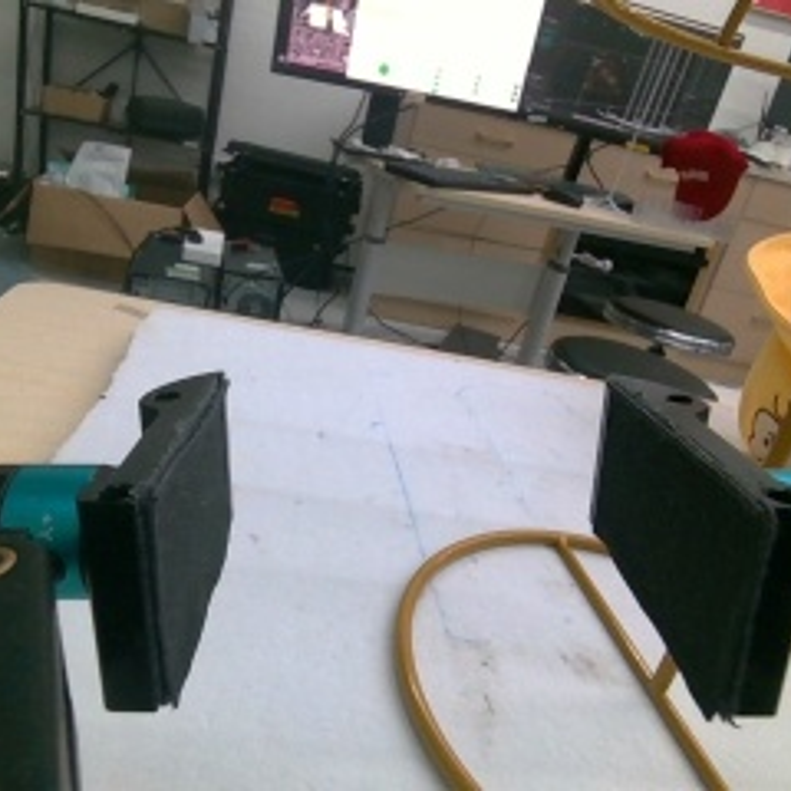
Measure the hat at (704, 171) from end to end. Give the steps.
True size ≈ 19.7 cm
Edges: (668, 141), (731, 194)
Size in the image = √((731 - 668)² + (194 - 141)²) = 82 px
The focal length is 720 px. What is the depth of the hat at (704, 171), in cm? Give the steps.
Depth = focal length × true size / size in the image = 720 × 19.7 / 82 = 173.0 cm
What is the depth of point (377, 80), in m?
1.68
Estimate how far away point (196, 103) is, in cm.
305.5
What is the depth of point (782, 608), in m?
0.07
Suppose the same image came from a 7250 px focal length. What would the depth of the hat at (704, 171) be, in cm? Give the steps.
Depth = focal length × true size / size in the image = 7250 × 19.7 / 82 = 1741.8 cm
